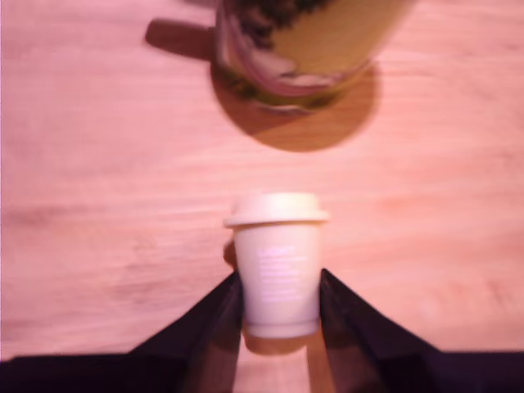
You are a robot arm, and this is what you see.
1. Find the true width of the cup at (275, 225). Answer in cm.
approximately 2.6 cm
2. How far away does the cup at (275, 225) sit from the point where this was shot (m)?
approximately 0.109 m
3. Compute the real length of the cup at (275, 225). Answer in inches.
approximately 1.7 in
